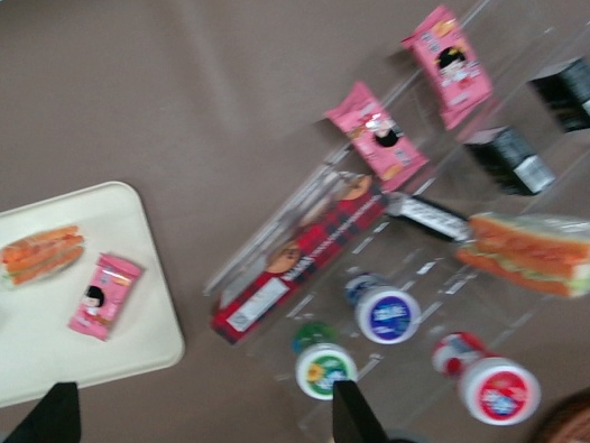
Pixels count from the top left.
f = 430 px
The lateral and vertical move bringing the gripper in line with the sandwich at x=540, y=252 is 251 millimetres right and 16 millimetres up.
